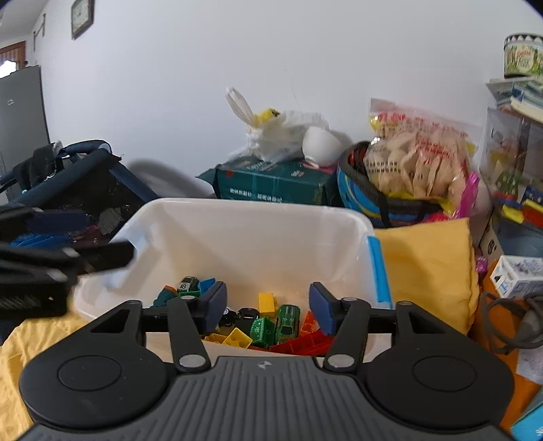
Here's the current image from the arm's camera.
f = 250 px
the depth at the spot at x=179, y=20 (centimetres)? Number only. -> 55.5
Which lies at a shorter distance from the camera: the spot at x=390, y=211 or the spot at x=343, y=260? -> spot at x=343, y=260
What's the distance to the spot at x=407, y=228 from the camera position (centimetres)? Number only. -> 34.0
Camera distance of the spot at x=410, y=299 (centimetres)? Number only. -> 28.1
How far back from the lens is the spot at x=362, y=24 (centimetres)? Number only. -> 39.0
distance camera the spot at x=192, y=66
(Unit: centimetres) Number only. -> 63.3
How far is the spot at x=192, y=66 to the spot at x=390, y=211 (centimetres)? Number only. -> 68.1
